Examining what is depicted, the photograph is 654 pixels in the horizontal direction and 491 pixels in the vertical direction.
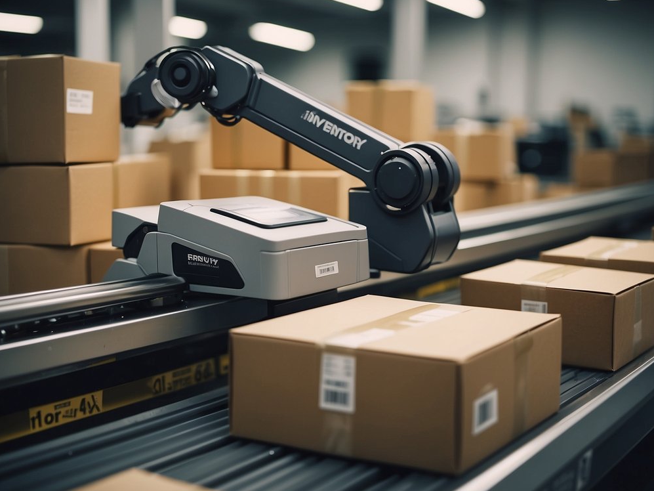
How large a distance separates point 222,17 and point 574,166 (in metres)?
7.93

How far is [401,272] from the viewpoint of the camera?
6.59ft

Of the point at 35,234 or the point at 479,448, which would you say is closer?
the point at 479,448

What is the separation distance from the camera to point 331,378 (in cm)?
121

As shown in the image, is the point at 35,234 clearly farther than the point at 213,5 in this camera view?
No

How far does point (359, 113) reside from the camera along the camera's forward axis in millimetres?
3731

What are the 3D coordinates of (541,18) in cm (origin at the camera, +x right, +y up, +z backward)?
(367, 389, -1308)

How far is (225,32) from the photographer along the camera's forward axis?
1459 cm

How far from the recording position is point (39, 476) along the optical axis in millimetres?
1197

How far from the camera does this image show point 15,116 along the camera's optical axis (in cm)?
222

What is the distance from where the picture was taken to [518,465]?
3.93ft

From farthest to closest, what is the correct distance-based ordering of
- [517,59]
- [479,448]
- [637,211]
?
[517,59] > [637,211] > [479,448]

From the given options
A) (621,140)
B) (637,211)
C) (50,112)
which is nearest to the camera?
(50,112)

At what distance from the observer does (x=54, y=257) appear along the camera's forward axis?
2.23m

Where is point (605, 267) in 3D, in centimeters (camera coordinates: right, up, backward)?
(81, -6, -222)

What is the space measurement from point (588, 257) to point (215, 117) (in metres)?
1.16

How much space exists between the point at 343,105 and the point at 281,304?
30.8ft

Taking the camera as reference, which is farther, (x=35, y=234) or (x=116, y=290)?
(x=35, y=234)

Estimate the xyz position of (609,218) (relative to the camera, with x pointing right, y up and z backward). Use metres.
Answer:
(1.63, 0.15, -4.41)

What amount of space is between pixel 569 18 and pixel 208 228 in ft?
41.0

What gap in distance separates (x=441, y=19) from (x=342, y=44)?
205cm

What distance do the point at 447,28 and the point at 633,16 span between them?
10.1 feet

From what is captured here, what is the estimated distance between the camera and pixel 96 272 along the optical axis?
223 cm
